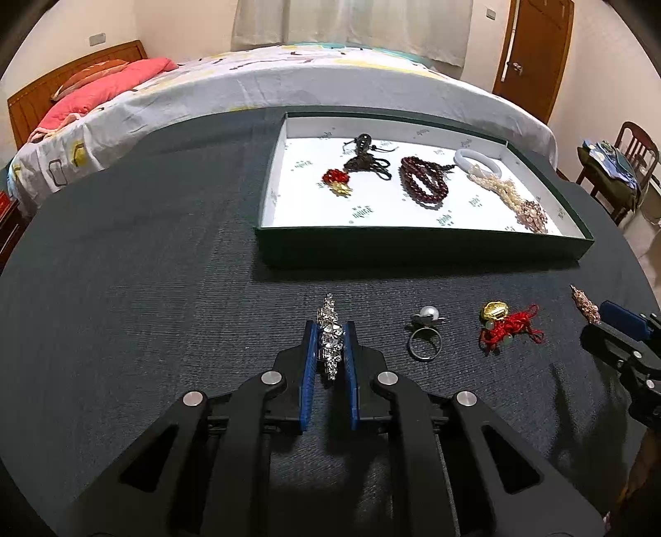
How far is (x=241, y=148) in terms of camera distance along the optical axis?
27.2 cm

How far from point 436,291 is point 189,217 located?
19.6 cm

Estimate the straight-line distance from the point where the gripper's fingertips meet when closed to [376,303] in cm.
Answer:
3.4

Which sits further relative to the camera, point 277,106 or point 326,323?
point 277,106

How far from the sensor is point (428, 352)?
12.8cm

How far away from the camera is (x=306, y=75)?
1.307ft

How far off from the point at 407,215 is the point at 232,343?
0.157 m

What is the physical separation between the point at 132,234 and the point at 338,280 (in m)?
0.182

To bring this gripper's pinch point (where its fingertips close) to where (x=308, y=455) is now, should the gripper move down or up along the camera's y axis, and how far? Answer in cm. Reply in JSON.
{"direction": "down", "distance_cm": 5.1}

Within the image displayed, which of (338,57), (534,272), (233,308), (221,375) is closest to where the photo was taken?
(221,375)

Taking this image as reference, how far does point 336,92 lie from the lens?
1.375 ft

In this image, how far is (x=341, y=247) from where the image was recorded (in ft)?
0.470

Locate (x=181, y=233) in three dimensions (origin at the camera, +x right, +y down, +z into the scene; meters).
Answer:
(-0.117, -0.026, 0.174)

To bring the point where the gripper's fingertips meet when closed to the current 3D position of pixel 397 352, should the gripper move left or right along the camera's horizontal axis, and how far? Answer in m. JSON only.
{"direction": "right", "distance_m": 0.036}

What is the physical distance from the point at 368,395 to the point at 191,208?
201 millimetres

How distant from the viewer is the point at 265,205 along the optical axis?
0.514ft

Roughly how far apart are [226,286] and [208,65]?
1.010 meters

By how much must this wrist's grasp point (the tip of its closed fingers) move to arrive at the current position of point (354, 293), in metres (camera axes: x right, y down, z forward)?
(0.014, -0.019, 0.019)

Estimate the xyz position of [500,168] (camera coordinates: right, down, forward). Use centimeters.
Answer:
(24.2, -14.0, 28.4)

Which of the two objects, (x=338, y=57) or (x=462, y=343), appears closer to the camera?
(x=462, y=343)

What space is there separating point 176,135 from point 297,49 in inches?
40.10

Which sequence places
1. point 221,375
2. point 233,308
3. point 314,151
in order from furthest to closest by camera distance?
point 314,151
point 233,308
point 221,375

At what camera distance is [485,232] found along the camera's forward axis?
0.458ft

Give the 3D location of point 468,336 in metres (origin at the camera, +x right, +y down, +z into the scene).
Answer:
(0.083, 0.042, 0.133)

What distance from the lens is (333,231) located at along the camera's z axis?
13.2 cm

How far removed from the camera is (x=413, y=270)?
0.163 metres
